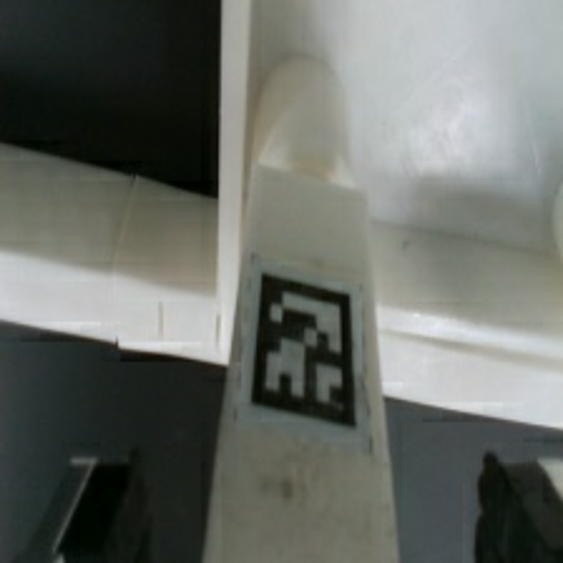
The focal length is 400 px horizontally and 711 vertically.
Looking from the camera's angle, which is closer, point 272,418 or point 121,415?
point 272,418

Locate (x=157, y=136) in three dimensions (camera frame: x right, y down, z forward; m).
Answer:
(-0.047, -0.029, 0.145)

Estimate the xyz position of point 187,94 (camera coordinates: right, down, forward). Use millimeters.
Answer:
(-34, -36, 137)

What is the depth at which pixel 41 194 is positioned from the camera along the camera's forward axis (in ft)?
0.461

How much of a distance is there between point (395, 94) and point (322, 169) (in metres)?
0.036

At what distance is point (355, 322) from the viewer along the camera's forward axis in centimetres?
8.7

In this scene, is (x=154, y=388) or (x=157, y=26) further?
(x=154, y=388)

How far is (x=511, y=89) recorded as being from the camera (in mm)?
133

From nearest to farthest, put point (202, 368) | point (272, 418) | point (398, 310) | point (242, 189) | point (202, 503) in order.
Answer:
point (272, 418)
point (242, 189)
point (398, 310)
point (202, 368)
point (202, 503)

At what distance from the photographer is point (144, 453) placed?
234 millimetres

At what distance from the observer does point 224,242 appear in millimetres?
129

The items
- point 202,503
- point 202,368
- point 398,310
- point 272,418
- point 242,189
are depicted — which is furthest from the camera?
point 202,503

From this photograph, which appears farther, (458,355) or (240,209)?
(458,355)

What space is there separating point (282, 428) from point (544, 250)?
0.460 ft

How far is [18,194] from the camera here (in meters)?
0.139

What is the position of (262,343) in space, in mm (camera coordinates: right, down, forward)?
(-5, 8, 81)

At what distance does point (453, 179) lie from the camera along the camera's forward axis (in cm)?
14.8

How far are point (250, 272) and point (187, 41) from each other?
0.064 meters

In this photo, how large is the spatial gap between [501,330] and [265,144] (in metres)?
0.096

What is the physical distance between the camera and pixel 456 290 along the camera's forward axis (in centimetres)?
14.9

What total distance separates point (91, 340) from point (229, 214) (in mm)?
106

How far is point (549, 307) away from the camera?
0.502 feet

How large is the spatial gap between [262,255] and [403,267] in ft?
0.251
